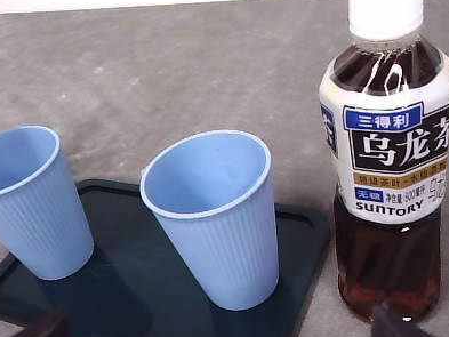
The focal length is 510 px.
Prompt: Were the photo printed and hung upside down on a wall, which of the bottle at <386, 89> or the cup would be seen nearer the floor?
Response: the bottle

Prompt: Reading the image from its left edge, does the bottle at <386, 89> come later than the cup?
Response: yes

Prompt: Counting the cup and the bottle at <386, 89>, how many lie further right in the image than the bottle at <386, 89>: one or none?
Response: none

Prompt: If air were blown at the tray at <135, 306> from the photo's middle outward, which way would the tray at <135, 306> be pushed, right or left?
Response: left

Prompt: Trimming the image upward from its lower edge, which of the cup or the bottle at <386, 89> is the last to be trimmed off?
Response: the bottle

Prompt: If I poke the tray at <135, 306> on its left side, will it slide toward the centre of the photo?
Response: yes

